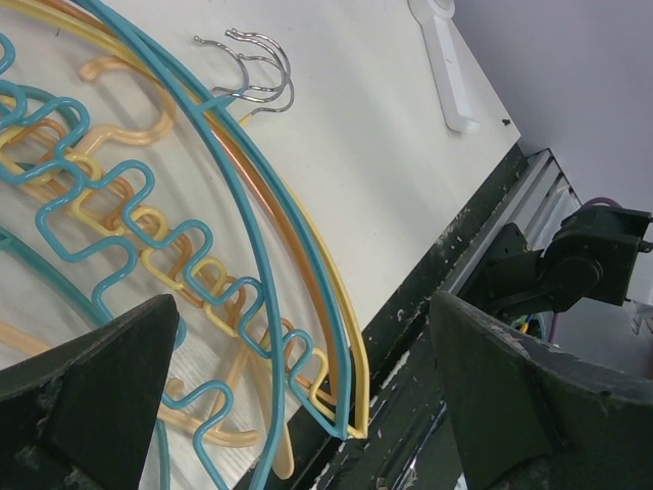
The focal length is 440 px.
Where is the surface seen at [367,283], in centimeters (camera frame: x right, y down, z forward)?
(3.6, 3.4, 39.2)

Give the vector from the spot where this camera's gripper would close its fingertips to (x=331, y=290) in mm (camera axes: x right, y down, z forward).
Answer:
(11, 13, 166)

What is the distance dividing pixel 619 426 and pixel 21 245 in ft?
0.895

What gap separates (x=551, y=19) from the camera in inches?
23.60

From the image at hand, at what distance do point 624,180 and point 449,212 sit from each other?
342mm

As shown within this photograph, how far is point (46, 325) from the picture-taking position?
0.237 metres

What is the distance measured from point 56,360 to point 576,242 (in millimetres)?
406

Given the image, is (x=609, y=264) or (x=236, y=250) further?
(x=609, y=264)

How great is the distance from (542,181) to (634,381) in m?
0.635

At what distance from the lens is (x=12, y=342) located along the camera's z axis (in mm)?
223

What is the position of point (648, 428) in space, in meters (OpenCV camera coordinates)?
(0.039, 0.022, 0.055)

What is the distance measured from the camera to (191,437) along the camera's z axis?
0.880 ft

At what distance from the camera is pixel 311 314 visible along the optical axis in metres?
0.347

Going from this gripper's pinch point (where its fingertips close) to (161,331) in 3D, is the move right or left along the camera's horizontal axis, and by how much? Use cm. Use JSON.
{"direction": "left", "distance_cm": 4.1}

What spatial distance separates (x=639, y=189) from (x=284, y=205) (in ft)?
1.934

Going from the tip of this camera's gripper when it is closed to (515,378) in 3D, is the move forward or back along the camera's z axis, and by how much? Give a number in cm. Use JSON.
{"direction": "back", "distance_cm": 6.1}

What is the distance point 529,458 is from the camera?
0.084m

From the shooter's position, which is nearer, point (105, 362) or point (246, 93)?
point (105, 362)

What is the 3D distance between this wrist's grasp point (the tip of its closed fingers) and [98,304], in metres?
0.154

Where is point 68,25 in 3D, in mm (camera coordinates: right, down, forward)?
(-165, -141, 273)

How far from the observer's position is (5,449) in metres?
0.062

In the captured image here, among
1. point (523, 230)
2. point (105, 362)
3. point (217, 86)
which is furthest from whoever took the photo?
point (523, 230)

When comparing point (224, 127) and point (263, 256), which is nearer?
point (263, 256)

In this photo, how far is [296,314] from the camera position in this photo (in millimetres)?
338

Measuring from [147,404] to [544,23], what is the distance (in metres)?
0.690

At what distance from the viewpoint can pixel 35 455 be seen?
0.225ft

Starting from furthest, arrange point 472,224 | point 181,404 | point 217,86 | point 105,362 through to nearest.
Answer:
point 472,224 > point 217,86 > point 181,404 > point 105,362
